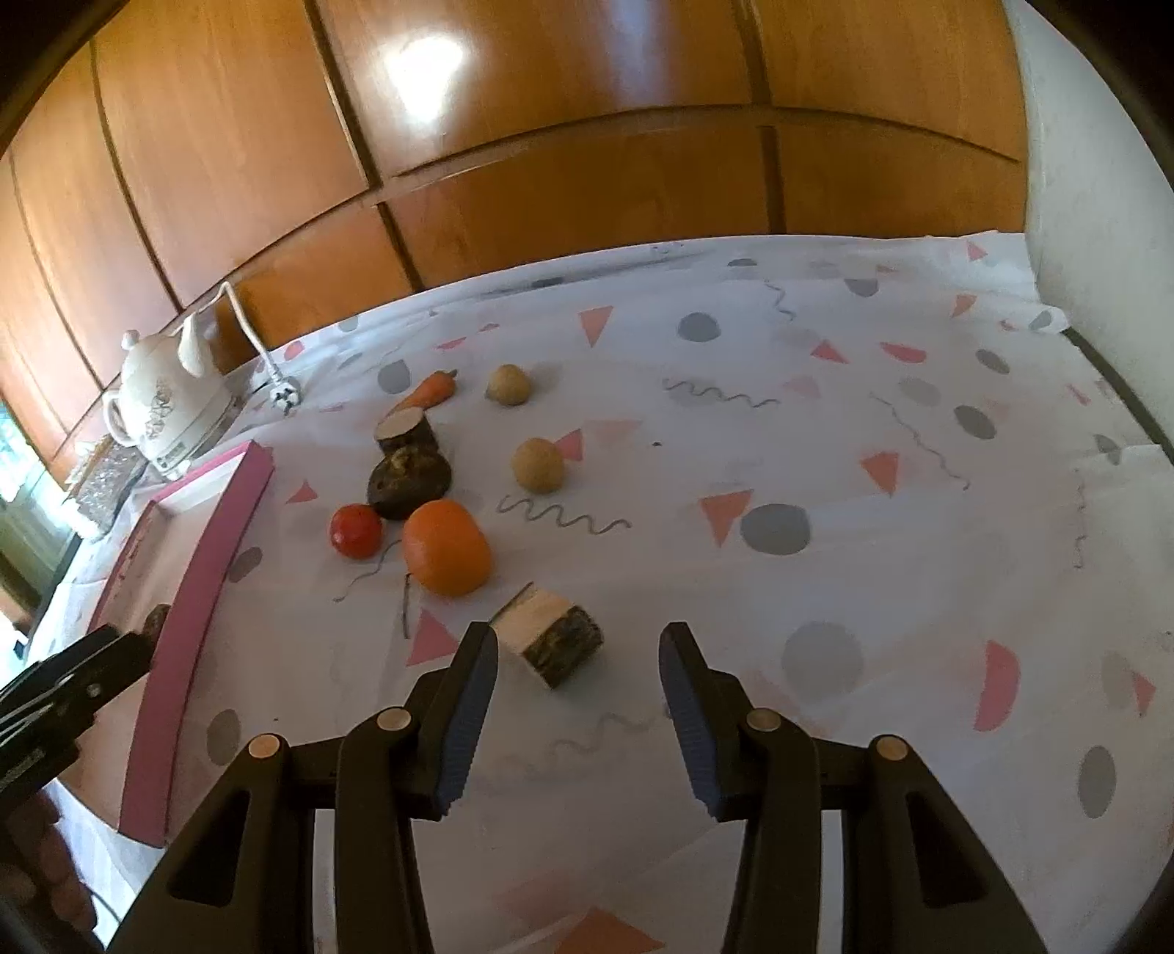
Q: Looking at this photo, what's the depth of the patterned tablecloth at (880, 557)? In millimetres, please. Roughly is fine.
A: 150 mm
Q: is there a tomato here
A: yep
